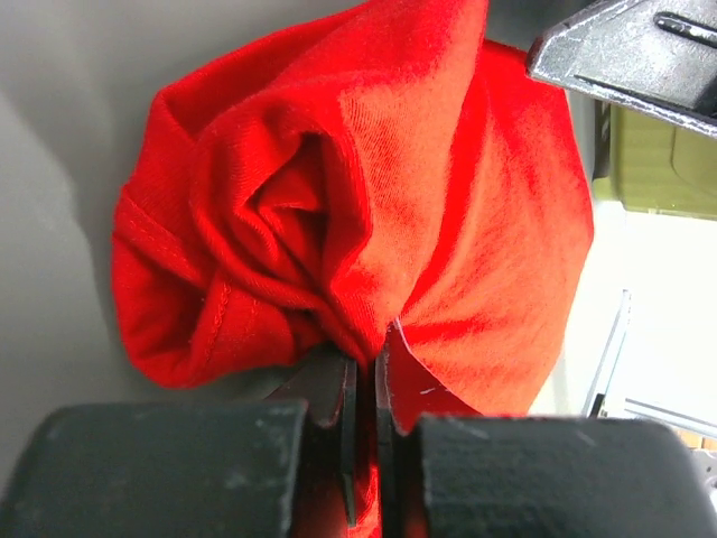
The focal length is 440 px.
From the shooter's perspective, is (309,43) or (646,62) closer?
(309,43)

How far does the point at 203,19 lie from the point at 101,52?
2.4cm

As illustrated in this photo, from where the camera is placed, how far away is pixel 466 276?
0.513 feet

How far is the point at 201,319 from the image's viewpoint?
0.310 feet

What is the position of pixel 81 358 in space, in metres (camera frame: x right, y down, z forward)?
(-0.056, 0.017, 0.085)

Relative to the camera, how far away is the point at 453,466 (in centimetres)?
3.1

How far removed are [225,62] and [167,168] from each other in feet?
0.093

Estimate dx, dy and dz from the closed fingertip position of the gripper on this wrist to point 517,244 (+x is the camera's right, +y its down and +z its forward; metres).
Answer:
(0.060, -0.029, 0.024)

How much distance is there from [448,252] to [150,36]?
0.101 metres

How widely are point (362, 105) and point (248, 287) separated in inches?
1.80

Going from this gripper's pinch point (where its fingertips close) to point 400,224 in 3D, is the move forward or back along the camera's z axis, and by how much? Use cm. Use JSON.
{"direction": "back", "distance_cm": 4.2}

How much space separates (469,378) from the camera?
16.3 centimetres

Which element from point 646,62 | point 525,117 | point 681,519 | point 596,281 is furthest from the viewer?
point 596,281

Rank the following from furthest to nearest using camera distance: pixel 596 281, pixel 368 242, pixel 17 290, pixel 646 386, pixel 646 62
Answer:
1. pixel 646 386
2. pixel 596 281
3. pixel 646 62
4. pixel 368 242
5. pixel 17 290

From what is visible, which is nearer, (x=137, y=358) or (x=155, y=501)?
(x=155, y=501)

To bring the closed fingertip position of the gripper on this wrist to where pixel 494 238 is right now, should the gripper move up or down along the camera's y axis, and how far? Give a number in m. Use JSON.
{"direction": "up", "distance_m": 0.031}

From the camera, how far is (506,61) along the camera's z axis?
177 millimetres

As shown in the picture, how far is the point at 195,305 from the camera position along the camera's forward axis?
10.0 centimetres

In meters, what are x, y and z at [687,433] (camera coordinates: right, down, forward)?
(0.577, 0.292, 0.772)

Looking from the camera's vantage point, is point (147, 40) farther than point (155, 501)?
Yes

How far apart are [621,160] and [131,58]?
413 mm

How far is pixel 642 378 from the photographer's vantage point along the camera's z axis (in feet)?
2.774

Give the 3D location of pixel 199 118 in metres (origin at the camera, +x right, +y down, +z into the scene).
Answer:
(-0.037, -0.034, 0.097)

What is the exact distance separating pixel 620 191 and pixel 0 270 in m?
0.455

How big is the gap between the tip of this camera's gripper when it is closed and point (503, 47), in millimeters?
127

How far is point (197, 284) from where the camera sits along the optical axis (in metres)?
0.095

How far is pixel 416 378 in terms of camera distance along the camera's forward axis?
0.091 m
